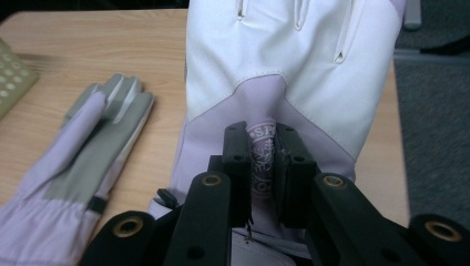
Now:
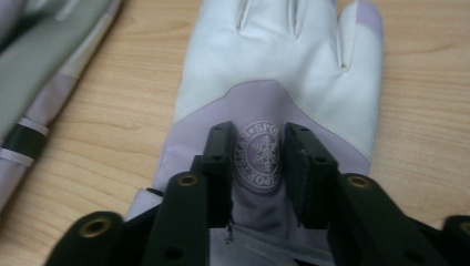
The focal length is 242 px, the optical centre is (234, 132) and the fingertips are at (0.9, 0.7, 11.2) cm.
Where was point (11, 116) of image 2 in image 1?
[91, 191]
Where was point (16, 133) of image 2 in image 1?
[92, 202]
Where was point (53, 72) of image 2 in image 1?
[113, 160]
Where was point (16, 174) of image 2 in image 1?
[91, 226]
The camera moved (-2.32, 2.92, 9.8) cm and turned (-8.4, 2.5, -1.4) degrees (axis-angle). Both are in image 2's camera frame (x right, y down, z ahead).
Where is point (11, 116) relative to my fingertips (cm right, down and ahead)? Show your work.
Match in image 1: (91, 191)
Lens distortion: small
Corrected for the turn = (91, 191) rotated by (8.4, -2.5, 1.4) degrees = (79, 152)
Parallax in x = 79 − 11 = 68 px
Pixels from centre = 79 − 234 = -155 px
Depth = (focal length × move right − pixels from centre × move ahead) ÷ parallax = (242 × (-2.32) − (-155) × 9.8) ÷ 68 = (-561.44 − (-1519)) ÷ 68 = 957.56 ÷ 68 = 14.1 cm
Right of the camera = (x − centre x) × depth ÷ focal length = (11 − 234) × 14.1 ÷ 242 = -13.0 cm
Down from the camera = (y − centre y) × depth ÷ focal length = (116 − 132) × 14.1 ÷ 242 = -0.9 cm
From the fingertips = (right, down, depth) − fingertips = (-13.0, -0.9, 14.1) − (0.9, 0.7, 11.2) = (-13.9, -1.6, 2.9) cm
If I closed now, would that point be between the fingertips? no
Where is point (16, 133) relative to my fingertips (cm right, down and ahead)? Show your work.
Match in image 1: (92, 202)
Lens distortion: small
Corrected for the turn = (92, 202) rotated by (8.4, -2.5, 1.4) degrees = (81, 163)
Parallax in x = 81 − 16 = 65 px
Pixels from centre = 81 − 234 = -153 px
Depth = (focal length × move right − pixels from centre × move ahead) ÷ parallax = (242 × (-2.32) − (-153) × 9.8) ÷ 65 = (-561.44 − (-1499.4)) ÷ 65 = 937.96 ÷ 65 = 14.4 cm
Right of the camera ≈ -13.2 cm
Down from the camera ≈ 0.1 cm
From the fingertips = (right, down, depth) − fingertips = (-13.2, 0.1, 14.4) − (0.9, 0.7, 11.2) = (-14.1, -0.6, 3.2) cm
If I closed now, would that point be between the fingertips? no
